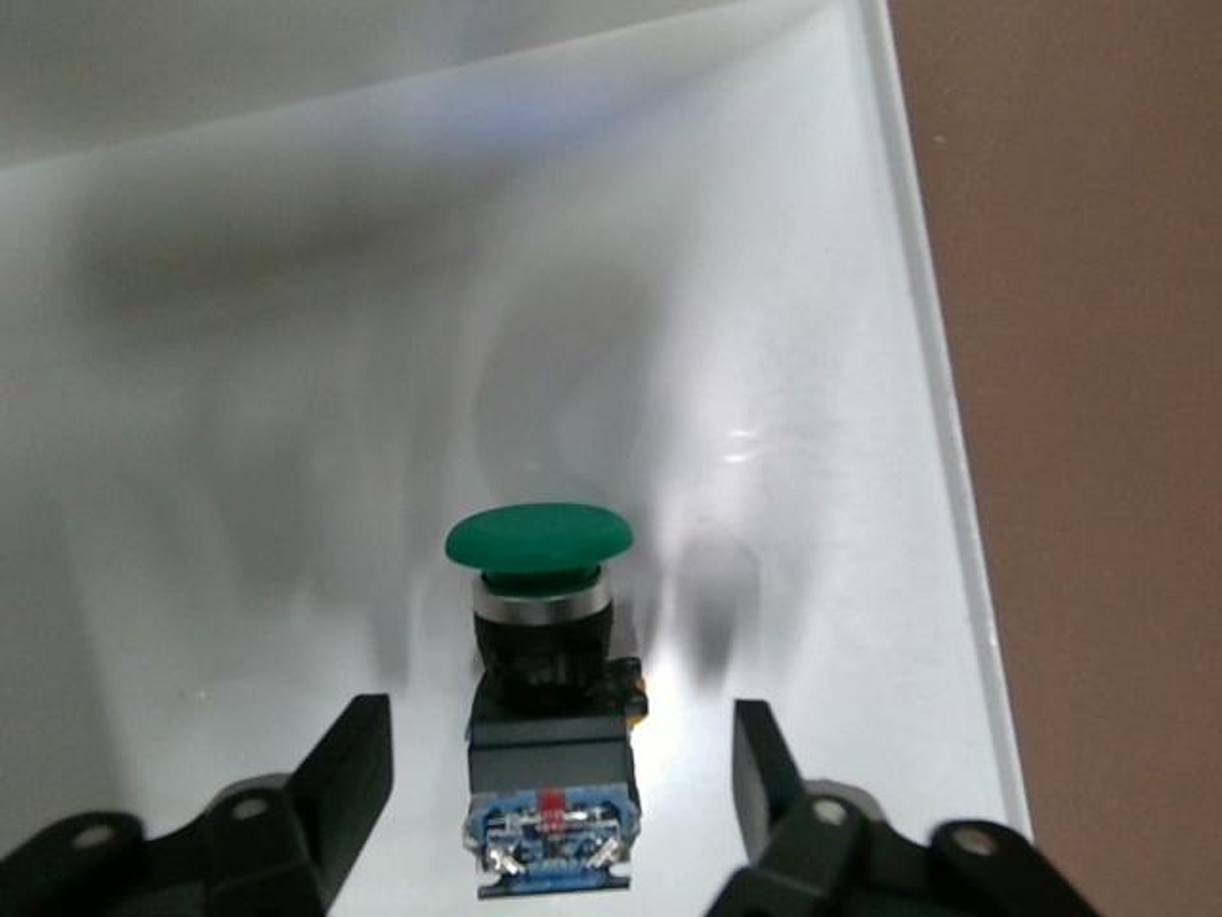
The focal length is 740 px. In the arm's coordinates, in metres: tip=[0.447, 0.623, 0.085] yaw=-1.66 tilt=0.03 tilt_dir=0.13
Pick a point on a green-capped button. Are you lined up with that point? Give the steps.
Green-capped button: at (527, 545)
Spot straight below the gripper: (567, 730)
Offset right in the image ≈ -0.006 m
Offset up in the image ≈ 0.045 m
Image right, in the arm's axes = (cos(yaw), sin(yaw)) = (cos(-1.66), sin(-1.66)) = (-0.089, -0.996)
Image up, in the arm's axes = (-sin(yaw), cos(yaw)) = (0.996, -0.089)
Move = offset right × image right + offset up × image up = -0.006 × (-0.089, -0.996) + 0.045 × (0.996, -0.089) = (0.045, 0.002) m
New position = tip + move = (0.447, 0.623) + (0.045, 0.002) = (0.492, 0.625) m
Distance to move = √(0.045² + 0.002²) = 0.045 m
Lined up (within 0.02 m)? 0.045 ≥ 0.02, so no
